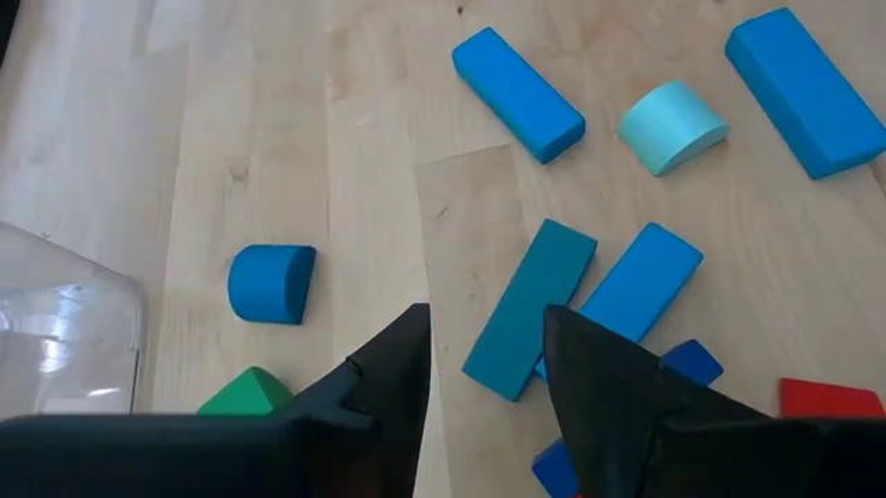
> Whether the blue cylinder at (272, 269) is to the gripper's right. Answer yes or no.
No
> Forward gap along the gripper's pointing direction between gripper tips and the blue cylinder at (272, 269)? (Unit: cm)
Roughly 8.8 centimetres.
